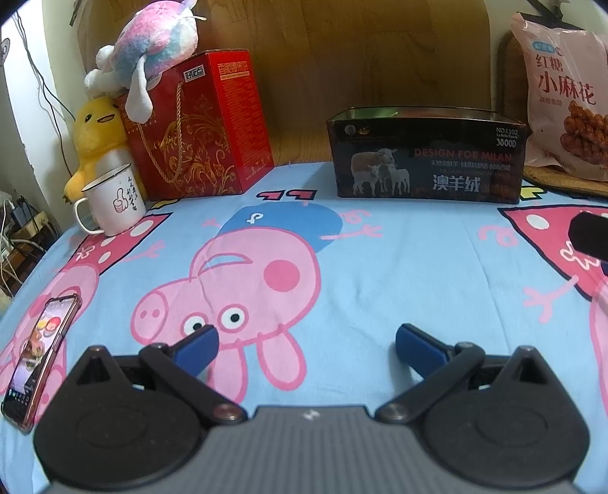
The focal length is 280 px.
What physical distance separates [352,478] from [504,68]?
501 millimetres

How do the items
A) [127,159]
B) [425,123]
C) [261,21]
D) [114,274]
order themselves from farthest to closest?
[127,159]
[261,21]
[114,274]
[425,123]

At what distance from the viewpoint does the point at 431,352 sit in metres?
0.109

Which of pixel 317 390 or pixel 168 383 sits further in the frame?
pixel 317 390

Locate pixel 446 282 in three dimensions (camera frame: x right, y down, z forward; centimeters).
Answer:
(9.1, 1.5, 17.5)

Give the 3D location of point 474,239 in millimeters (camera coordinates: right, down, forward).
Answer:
(134, -17, 203)

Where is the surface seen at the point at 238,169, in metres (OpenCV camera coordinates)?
(-0.095, -0.119, 0.347)

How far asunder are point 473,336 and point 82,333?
0.312 metres

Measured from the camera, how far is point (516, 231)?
0.201 metres

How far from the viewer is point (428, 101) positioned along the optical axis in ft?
1.155

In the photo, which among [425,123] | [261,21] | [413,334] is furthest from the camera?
[261,21]

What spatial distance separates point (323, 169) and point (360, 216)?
15.1cm

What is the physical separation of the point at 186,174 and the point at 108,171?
15.1 centimetres

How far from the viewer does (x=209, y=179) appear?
367 mm

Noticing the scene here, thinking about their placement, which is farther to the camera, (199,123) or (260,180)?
(260,180)

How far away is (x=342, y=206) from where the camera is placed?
0.917ft

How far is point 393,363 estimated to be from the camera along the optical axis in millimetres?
139

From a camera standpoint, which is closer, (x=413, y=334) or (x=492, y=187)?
(x=413, y=334)

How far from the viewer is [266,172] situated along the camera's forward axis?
0.413 metres

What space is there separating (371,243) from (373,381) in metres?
0.118

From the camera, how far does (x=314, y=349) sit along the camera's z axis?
0.155 metres

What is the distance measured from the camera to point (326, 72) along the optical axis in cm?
35.1

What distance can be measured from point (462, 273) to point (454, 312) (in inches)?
1.47
